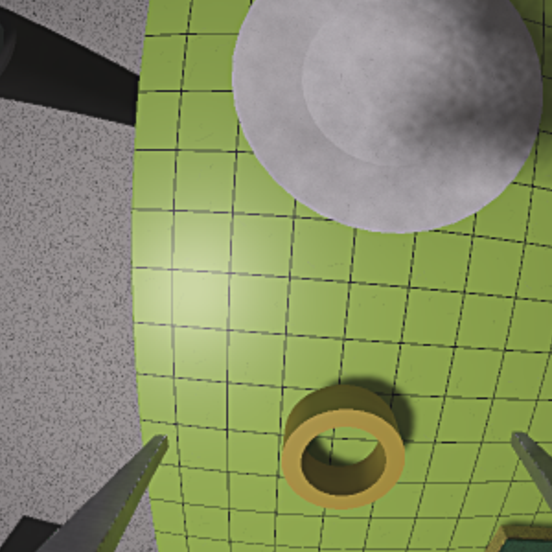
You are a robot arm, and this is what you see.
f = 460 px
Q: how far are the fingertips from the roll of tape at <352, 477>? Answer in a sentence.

Distance from the claw tips to the roll of tape at <352, 477> is estimated at 34.2 centimetres.

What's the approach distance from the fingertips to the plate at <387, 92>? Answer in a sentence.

The fingertips would draw even with the plate at <387, 92> after a forward move of 28.4 centimetres.

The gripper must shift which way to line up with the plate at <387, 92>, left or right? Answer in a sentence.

To grasp the plate at <387, 92>, the jaws have to slide right.

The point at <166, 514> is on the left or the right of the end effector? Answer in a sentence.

Measured against the claw, the point at <166, 514> lies left.

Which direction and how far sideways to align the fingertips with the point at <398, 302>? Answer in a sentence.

The sideways correction needed to align the end effector with the point at <398, 302> is 6.0 centimetres right.

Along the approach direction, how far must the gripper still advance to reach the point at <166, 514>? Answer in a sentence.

The forward distance from the fingertips along the gripper's axis to the point at <166, 514> is 28.6 centimetres.

